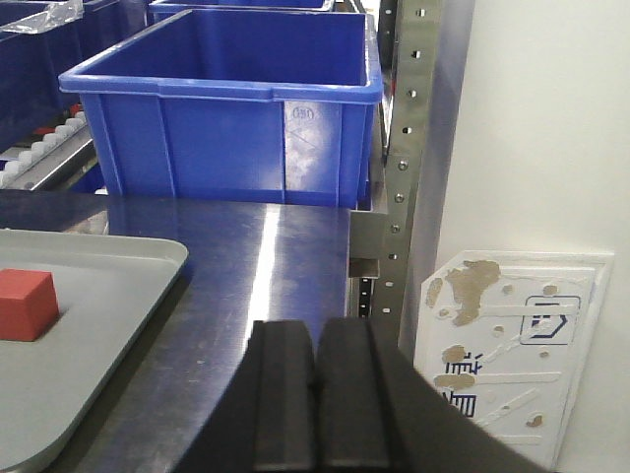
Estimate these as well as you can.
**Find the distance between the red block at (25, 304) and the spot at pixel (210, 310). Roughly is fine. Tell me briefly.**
My estimate is 12 centimeters.

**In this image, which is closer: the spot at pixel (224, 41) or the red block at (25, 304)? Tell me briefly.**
The red block at (25, 304) is closer.

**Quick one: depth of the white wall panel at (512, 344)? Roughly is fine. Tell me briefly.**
84 centimeters.

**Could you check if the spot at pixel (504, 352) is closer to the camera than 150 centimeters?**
yes

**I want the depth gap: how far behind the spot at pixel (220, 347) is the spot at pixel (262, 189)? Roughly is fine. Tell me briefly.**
Around 24 centimeters deeper.

